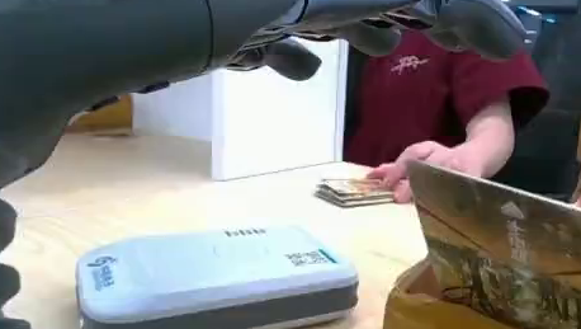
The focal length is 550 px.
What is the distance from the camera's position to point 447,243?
125mm

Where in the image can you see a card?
[533,263]

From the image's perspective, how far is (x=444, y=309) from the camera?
5.31 inches

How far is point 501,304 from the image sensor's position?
123 mm

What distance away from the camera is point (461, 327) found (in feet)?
0.427
